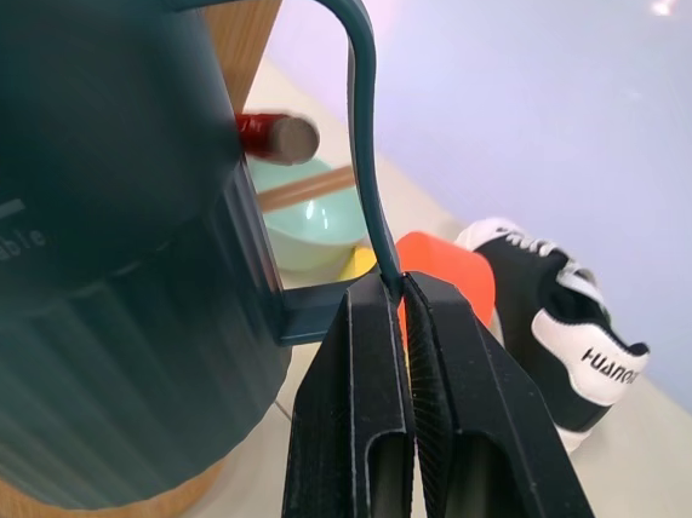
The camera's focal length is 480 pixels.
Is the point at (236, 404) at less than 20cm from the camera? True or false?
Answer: true
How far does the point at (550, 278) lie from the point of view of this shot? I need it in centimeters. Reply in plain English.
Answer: Approximately 32.6cm.
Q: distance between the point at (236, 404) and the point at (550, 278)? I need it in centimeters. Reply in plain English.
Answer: Approximately 27.3cm.
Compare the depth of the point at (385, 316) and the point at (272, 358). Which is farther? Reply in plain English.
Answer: It's the point at (272, 358).
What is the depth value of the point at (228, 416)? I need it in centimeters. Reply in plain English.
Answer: I'd say 11.0cm.
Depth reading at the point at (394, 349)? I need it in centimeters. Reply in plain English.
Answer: Looks like 6.9cm.
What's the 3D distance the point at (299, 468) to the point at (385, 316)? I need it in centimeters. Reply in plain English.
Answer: That's roughly 2.8cm.
